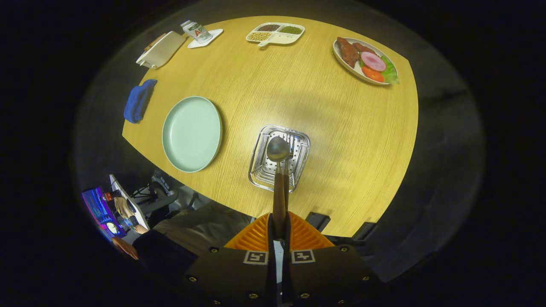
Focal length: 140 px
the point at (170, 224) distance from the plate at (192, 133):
45 cm
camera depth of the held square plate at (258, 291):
not in this picture
